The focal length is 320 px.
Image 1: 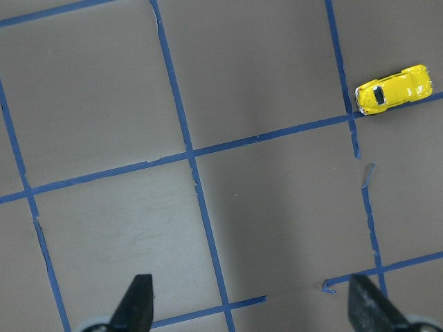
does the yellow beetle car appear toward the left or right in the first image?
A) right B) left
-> A)
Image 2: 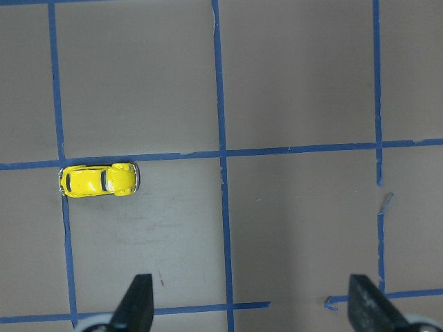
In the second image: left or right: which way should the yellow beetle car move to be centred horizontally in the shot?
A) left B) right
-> B)
